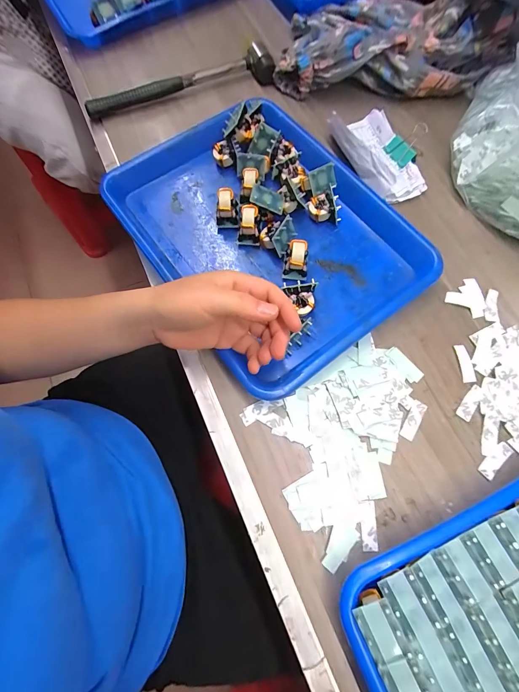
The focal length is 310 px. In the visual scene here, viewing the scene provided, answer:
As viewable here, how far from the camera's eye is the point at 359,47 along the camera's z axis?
388mm

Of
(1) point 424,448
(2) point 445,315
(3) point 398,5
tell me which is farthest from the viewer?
(3) point 398,5

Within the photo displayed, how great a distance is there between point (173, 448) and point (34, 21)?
0.990 metres

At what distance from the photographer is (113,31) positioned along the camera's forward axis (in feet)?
1.475

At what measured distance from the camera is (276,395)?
0.284 meters

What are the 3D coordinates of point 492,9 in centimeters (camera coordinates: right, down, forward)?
(29.1, -42.1, 39.0)

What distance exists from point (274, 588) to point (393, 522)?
0.378 ft

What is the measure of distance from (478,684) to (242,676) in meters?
0.262

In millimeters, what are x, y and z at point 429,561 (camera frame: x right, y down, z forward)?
(127, 161, 234)

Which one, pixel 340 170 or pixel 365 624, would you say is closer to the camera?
pixel 365 624

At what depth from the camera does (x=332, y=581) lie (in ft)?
0.843

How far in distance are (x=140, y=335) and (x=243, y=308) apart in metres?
0.098

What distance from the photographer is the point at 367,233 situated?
37.0 cm

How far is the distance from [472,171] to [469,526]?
373 millimetres

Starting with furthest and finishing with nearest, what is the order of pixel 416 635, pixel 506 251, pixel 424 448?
pixel 506 251 > pixel 424 448 > pixel 416 635

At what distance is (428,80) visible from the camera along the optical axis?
15.83 inches

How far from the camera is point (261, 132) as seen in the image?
37.7 cm

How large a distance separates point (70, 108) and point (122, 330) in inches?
31.41

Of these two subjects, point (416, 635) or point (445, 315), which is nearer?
point (416, 635)

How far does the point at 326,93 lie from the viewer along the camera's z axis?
1.441ft

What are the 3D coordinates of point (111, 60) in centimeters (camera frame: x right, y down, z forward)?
(-23.1, -44.7, 48.8)

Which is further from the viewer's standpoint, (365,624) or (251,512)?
(251,512)

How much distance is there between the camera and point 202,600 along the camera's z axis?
39.6 cm
